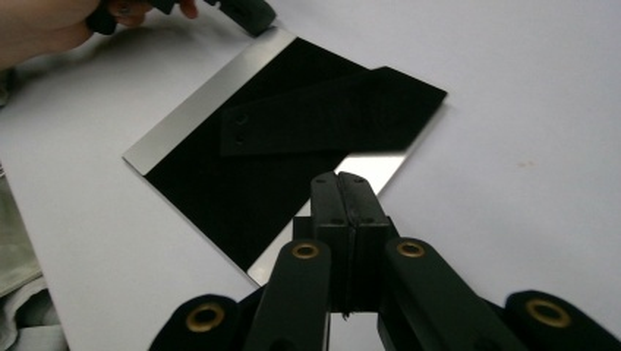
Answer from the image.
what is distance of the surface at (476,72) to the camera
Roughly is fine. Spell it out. twenty-two centimetres
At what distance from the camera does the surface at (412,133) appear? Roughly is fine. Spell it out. twenty centimetres
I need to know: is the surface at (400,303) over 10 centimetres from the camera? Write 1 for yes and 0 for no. 0
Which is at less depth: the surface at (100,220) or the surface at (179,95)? the surface at (100,220)
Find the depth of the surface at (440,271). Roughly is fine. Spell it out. six centimetres
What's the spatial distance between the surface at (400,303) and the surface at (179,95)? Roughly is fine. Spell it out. twenty-four centimetres
